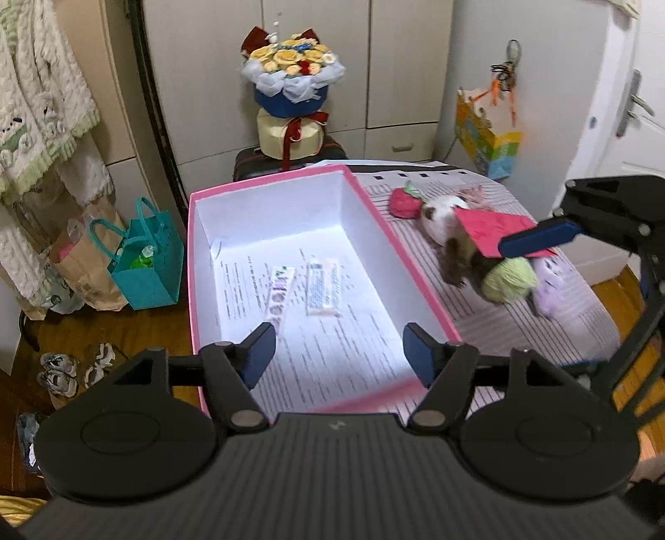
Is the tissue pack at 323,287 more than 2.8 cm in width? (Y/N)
Y
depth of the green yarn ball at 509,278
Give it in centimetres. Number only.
34.3
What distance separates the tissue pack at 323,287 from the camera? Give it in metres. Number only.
0.362
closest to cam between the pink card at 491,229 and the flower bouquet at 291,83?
pink card
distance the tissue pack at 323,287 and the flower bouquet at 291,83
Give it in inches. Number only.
20.6
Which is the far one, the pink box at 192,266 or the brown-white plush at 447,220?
brown-white plush
